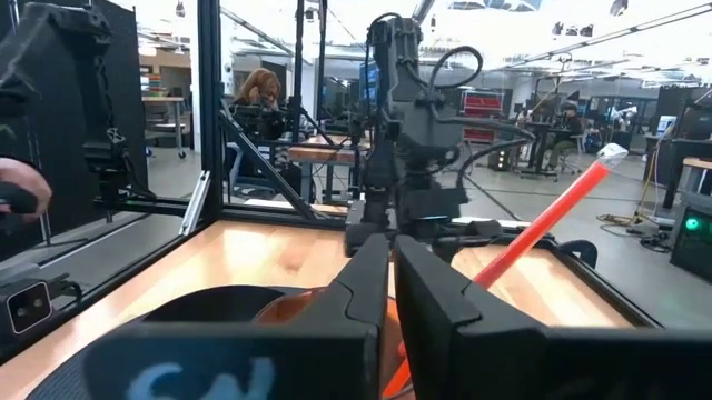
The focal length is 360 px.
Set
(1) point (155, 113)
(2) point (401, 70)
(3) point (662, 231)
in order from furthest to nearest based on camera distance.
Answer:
(1) point (155, 113), (3) point (662, 231), (2) point (401, 70)

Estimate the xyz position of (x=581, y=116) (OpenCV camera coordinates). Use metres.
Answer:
(3.116, -1.117, 4.889)

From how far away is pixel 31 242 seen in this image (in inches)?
84.98

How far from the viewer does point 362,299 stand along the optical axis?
2.64 inches

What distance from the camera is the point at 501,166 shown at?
17.005 ft

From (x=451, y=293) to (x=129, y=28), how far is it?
3505mm

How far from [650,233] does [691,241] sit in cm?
58.8

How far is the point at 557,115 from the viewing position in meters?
4.902

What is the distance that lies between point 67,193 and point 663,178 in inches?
201.16

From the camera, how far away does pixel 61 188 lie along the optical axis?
2330 mm

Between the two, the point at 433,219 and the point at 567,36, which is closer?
the point at 433,219

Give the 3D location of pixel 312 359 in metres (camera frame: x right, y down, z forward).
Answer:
(-0.004, 0.015, 0.034)

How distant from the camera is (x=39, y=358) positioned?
369 mm

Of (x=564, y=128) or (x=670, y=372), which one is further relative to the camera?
(x=564, y=128)

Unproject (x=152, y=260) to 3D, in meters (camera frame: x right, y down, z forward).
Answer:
(-0.337, 0.106, 0.599)

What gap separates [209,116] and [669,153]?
4146mm

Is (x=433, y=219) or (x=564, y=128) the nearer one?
(x=433, y=219)

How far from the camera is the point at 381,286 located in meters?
0.072

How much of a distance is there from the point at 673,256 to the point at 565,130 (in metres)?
2.454

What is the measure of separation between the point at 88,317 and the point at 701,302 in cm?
322.1

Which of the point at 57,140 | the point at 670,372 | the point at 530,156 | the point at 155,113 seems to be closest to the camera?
the point at 670,372

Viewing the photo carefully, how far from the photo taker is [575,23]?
4529 millimetres

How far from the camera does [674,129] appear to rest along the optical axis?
3.319 metres
